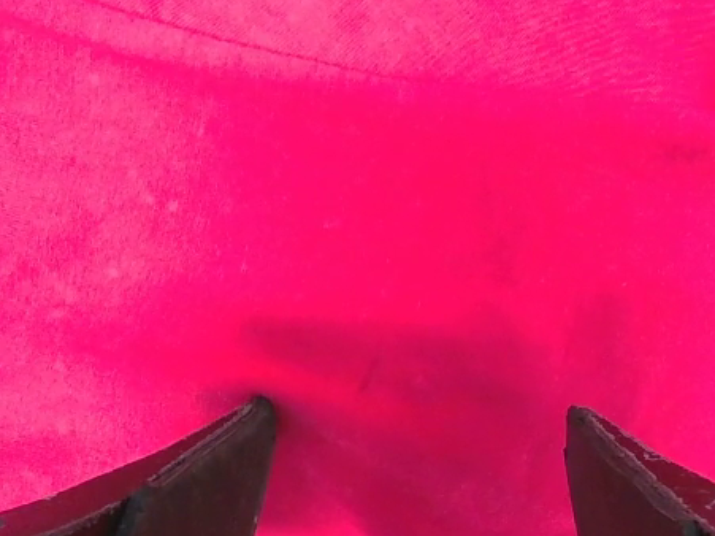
What's the distance from the claw tips to the red cloth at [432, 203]? Round it. Answer: About 5 cm.
